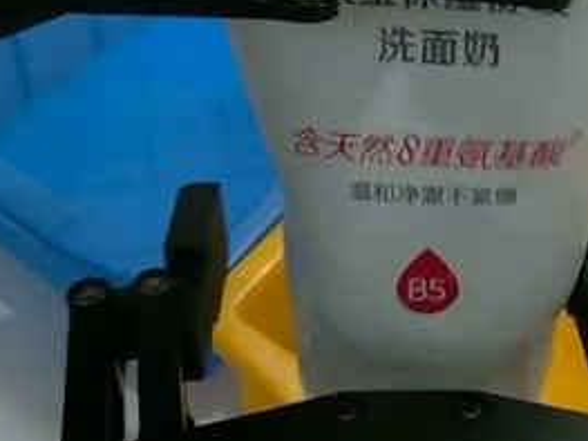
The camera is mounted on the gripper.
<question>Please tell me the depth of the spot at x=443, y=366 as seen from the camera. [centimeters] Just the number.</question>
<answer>14.1</answer>
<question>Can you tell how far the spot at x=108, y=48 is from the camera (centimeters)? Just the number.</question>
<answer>42.3</answer>
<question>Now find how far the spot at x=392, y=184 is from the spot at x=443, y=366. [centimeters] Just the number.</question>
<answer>3.8</answer>
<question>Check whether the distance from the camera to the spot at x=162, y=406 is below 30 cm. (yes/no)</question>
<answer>yes</answer>
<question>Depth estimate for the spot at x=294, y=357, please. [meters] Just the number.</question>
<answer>0.257</answer>
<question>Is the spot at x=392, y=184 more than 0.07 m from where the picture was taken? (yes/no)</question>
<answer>yes</answer>
